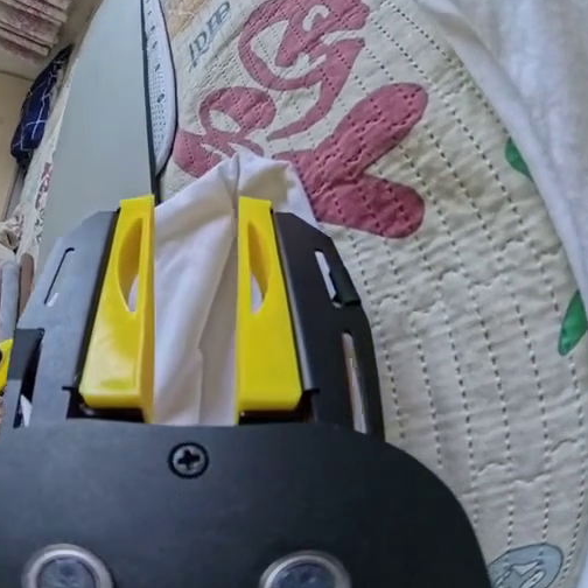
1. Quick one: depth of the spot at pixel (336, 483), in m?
0.054 m
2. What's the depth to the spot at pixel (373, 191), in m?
0.149 m
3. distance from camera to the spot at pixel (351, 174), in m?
0.155 m
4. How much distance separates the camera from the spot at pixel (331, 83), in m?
0.158 m
